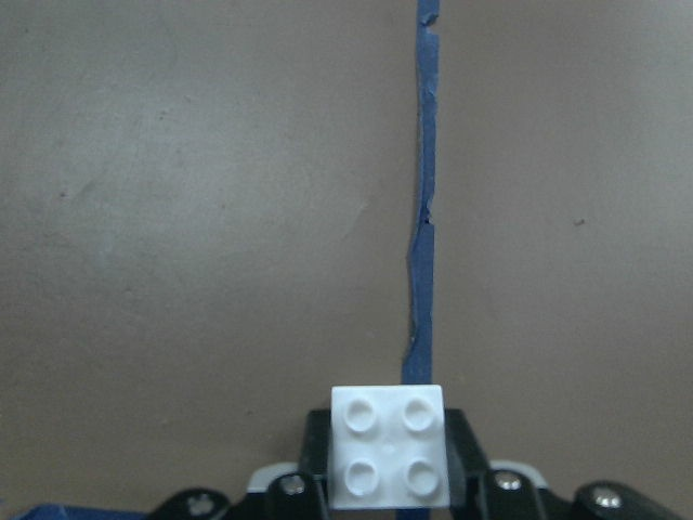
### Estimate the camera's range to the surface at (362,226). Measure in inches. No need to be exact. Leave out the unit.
7

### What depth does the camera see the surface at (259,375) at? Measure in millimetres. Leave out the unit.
167

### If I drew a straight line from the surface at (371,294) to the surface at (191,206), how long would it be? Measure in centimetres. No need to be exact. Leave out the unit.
7

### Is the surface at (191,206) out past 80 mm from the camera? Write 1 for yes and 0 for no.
1

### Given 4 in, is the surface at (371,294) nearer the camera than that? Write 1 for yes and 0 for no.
0

